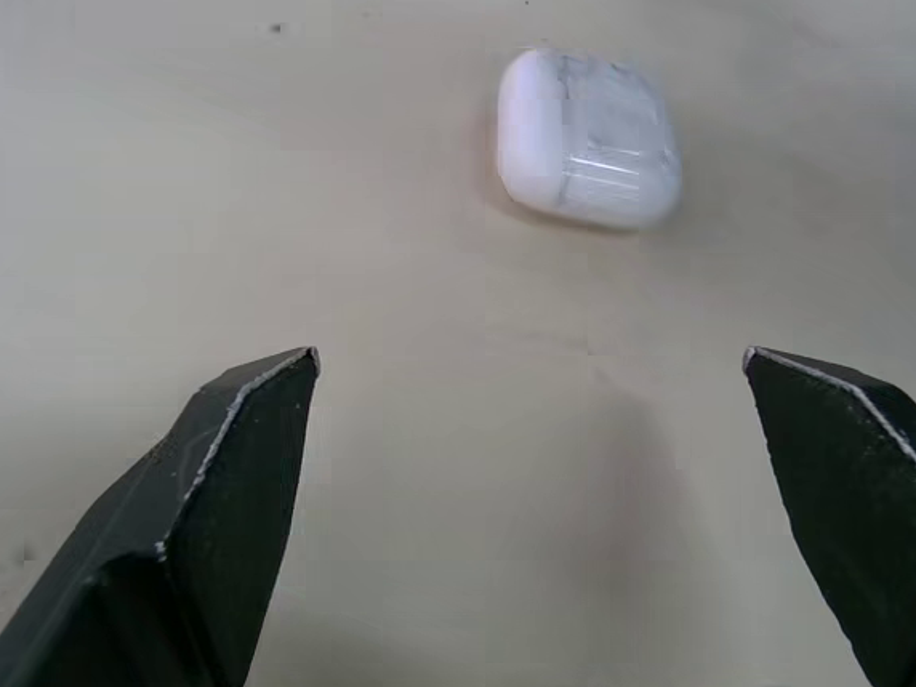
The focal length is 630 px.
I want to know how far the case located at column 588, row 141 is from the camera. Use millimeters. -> around 143 mm
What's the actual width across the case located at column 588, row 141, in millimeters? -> around 44 mm
